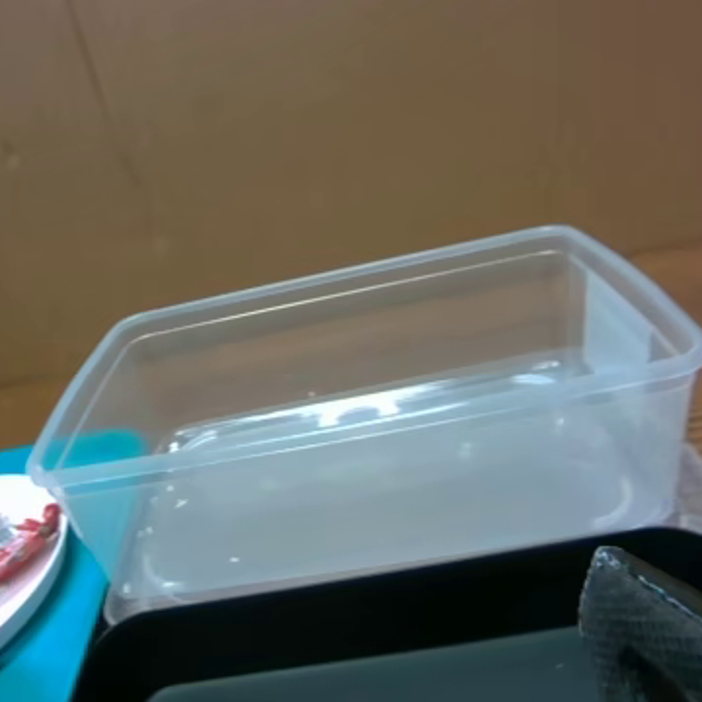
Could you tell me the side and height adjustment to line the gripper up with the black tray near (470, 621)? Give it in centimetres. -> right 8.4, down 15.1
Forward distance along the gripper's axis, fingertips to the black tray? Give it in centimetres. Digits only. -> 13.0
